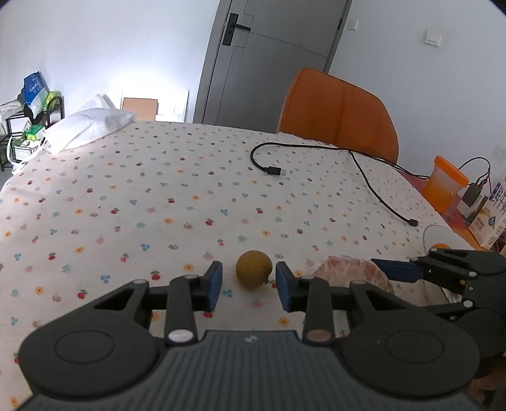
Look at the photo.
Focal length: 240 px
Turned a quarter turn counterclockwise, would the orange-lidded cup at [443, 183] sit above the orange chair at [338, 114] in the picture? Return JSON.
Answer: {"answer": "yes"}
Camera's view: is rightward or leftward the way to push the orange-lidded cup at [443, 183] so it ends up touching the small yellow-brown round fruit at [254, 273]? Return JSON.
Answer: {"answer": "leftward"}
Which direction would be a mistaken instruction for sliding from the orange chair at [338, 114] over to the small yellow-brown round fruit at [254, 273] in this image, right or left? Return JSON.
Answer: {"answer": "right"}
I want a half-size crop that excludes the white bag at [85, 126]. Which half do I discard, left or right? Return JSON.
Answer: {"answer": "left"}
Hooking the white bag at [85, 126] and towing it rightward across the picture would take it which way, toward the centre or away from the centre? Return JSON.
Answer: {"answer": "toward the centre"}
